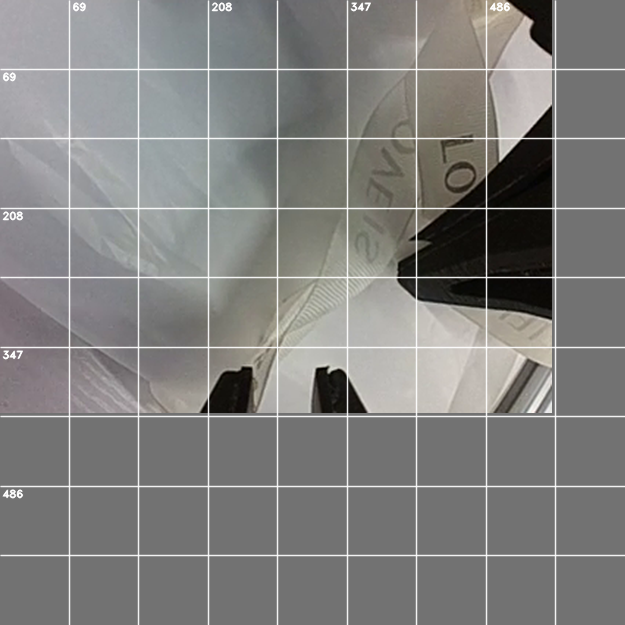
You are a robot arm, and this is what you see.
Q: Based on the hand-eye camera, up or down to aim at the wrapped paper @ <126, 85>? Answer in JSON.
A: {"answer": "up"}
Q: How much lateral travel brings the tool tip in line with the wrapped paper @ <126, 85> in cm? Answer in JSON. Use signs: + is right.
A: {"right_cm": -5.1}
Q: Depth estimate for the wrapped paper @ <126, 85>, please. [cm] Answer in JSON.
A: {"answer_cm": 14.8}
